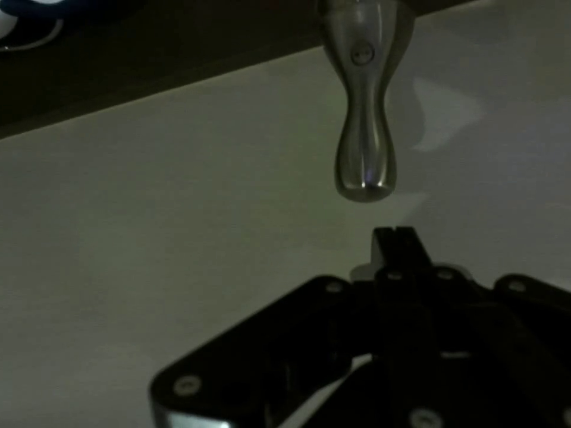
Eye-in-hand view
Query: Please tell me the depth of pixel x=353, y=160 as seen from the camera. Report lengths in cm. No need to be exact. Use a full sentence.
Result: The depth of pixel x=353, y=160 is 18cm.
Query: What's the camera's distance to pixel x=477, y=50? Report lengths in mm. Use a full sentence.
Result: Pixel x=477, y=50 has a depth from the camera of 297mm.
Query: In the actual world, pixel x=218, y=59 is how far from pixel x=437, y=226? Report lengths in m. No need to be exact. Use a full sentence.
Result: The actual distance between pixel x=218, y=59 and pixel x=437, y=226 is close to 0.22m.
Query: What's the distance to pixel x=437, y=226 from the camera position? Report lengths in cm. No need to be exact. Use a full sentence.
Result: The z-distance from the camera to pixel x=437, y=226 is 30cm.
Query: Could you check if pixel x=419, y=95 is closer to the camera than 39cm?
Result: Yes
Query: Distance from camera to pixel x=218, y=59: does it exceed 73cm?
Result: No
